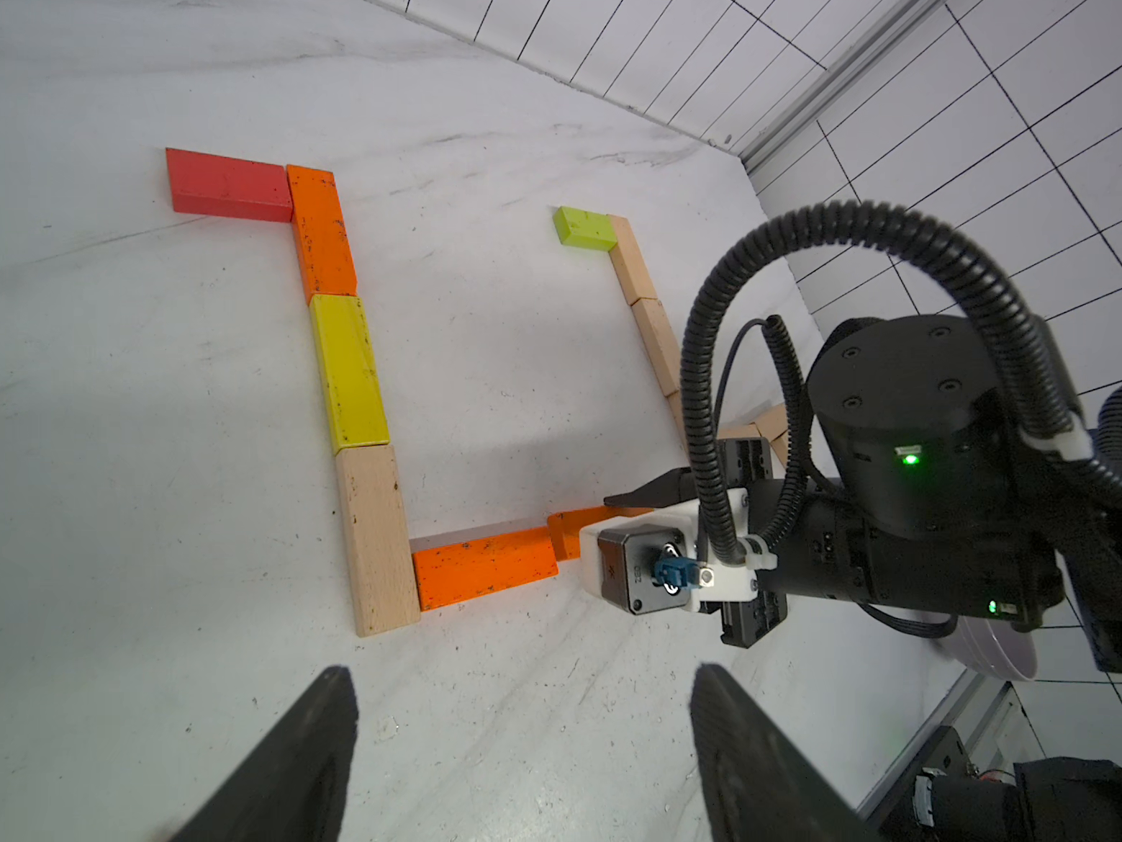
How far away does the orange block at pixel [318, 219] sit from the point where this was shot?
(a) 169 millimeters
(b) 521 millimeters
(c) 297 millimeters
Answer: (c)
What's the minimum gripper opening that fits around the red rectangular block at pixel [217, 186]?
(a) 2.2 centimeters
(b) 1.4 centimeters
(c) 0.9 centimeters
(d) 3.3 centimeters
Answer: (d)
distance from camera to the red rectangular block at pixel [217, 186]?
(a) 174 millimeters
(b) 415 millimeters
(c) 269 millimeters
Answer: (c)
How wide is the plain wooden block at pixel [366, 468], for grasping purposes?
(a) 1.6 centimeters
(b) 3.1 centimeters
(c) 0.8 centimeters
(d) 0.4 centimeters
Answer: (b)
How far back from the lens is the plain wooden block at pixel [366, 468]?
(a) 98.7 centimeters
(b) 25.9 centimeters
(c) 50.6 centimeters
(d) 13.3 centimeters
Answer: (b)
